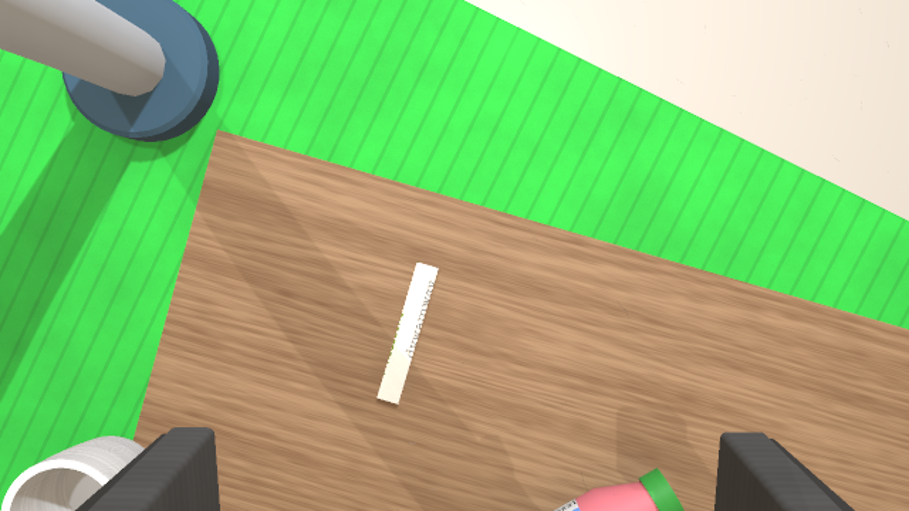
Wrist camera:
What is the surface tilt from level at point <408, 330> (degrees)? 0°
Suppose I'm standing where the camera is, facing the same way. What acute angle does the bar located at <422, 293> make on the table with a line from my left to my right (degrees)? 73°
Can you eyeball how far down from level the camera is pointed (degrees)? 88°
